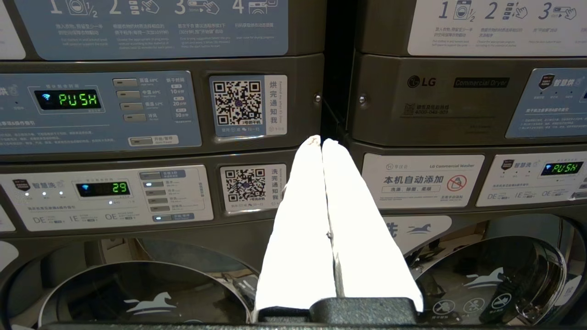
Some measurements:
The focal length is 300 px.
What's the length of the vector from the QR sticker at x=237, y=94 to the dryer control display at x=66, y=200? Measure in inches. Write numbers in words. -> twelve inches
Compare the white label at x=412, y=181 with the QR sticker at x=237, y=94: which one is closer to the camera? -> the QR sticker
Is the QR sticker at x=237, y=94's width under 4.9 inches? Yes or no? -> yes
